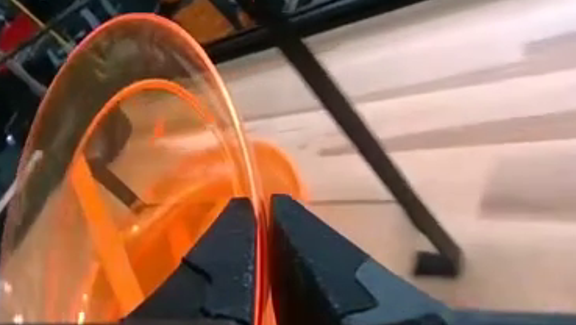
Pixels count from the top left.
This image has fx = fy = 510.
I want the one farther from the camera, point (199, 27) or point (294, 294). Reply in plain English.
Of point (199, 27) and point (294, 294), the camera is farther from point (199, 27).
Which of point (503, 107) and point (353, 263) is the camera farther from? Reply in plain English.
Of point (503, 107) and point (353, 263), the one sitting further away is point (503, 107).
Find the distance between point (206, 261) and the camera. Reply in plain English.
The camera is separated from point (206, 261) by 7.5 centimeters.
